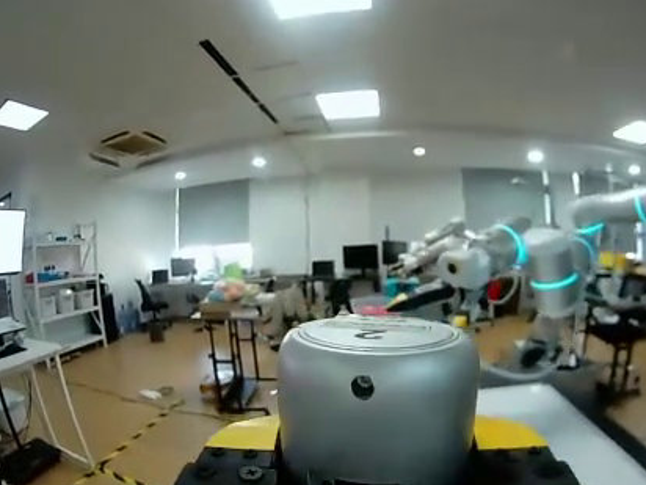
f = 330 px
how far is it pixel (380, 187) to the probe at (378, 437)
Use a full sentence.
The distance from pixel (380, 187) to the probe at (378, 437) is 16.1 feet.

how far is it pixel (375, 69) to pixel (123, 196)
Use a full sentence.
The distance from pixel (375, 69) to pixel (123, 196) is 14.0 feet.

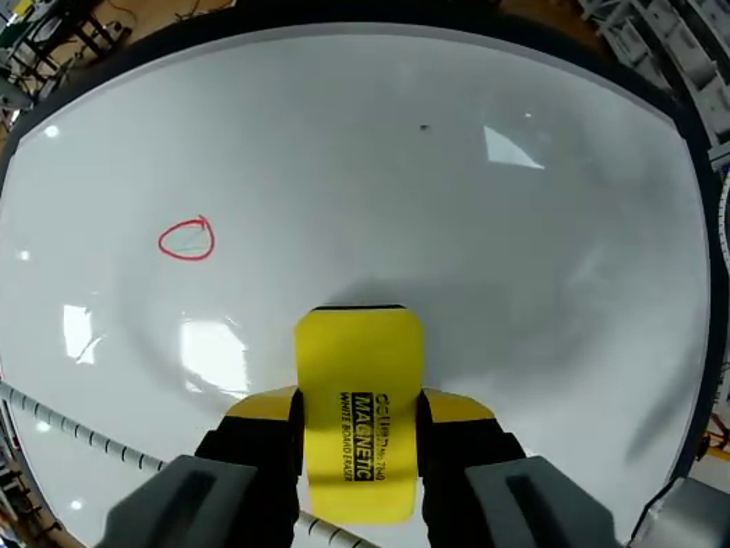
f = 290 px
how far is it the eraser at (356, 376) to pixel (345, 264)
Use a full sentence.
The distance from the eraser at (356, 376) to pixel (345, 264) is 0.2 feet.

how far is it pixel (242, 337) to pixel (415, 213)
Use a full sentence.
The distance from pixel (242, 337) to pixel (415, 213) is 0.4 feet.

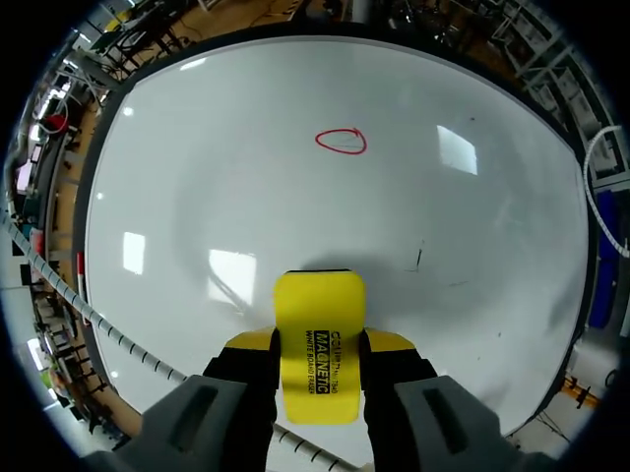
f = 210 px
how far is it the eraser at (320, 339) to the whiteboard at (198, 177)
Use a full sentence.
The distance from the eraser at (320, 339) to the whiteboard at (198, 177) is 0.5 feet.

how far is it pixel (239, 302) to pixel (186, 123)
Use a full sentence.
The distance from pixel (239, 302) to pixel (186, 123) is 0.6 feet.

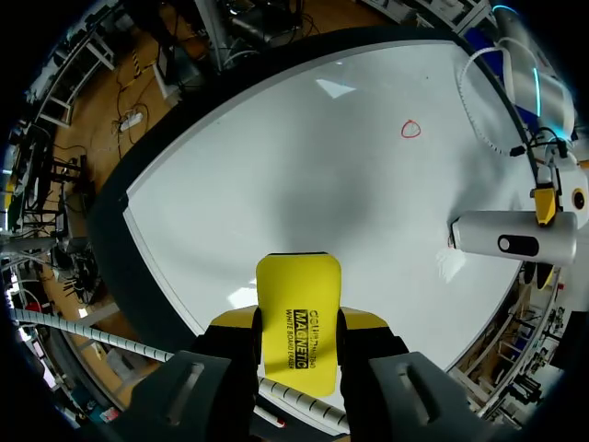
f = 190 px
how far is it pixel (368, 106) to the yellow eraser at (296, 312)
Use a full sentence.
The distance from pixel (368, 106) to the yellow eraser at (296, 312) is 0.8 feet.

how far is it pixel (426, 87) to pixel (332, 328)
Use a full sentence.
The distance from pixel (426, 87) to pixel (332, 328) is 1.2 feet.

